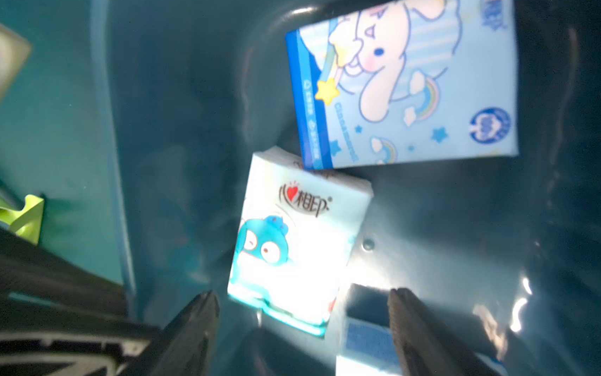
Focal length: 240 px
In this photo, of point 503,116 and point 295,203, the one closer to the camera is point 503,116.
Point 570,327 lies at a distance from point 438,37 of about five inches.
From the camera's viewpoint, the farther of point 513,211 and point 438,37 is point 513,211.
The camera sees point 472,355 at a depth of three inches.
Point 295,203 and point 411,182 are two inches apart.
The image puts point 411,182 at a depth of four inches.
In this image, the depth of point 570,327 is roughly four inches.
